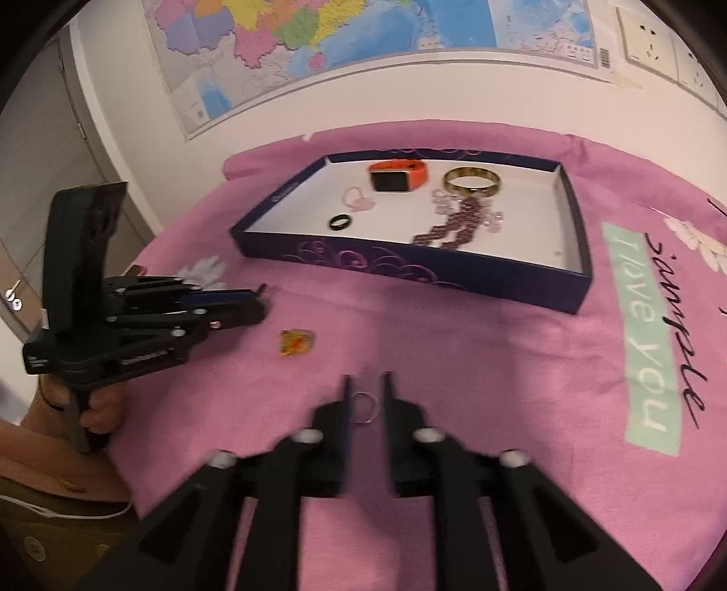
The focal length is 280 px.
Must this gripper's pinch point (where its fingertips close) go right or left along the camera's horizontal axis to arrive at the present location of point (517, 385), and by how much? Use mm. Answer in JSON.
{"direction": "right", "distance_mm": 75}

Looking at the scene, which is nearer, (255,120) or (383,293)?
(383,293)

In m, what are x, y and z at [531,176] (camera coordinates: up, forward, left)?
(0.148, 0.231, -0.178)

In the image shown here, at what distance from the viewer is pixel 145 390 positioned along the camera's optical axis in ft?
0.58

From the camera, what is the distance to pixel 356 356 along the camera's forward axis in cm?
15.7

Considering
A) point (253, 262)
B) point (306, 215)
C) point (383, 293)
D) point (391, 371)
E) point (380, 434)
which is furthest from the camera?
point (306, 215)

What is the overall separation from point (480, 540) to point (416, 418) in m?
0.05

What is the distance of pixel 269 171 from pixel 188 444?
0.51 meters

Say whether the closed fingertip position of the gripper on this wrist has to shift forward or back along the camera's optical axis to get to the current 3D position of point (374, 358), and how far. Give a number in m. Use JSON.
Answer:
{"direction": "forward", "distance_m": 0.024}

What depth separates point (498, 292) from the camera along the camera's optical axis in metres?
0.15

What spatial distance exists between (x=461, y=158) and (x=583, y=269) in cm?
19.9

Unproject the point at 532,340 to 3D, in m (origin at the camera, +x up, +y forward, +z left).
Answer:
(-0.014, 0.134, -0.093)

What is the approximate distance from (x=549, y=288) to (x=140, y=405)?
309mm

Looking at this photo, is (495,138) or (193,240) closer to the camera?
(495,138)

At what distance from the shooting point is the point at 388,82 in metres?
0.30

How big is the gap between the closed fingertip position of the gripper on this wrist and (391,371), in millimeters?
22

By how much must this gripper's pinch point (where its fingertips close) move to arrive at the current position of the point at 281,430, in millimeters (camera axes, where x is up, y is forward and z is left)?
(-26, 7, 46)

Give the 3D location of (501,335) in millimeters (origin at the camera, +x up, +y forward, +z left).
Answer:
(-11, 142, -76)

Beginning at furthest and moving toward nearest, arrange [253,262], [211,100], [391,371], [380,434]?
[211,100] → [253,262] → [391,371] → [380,434]

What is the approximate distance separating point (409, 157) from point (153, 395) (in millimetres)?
358

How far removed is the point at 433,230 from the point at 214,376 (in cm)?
19.8

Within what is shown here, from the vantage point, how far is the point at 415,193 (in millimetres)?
260

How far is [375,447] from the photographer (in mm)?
121

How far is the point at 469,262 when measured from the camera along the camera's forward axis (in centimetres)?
14.9

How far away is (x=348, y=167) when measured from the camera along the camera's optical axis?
0.33 m

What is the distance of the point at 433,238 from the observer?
205 millimetres
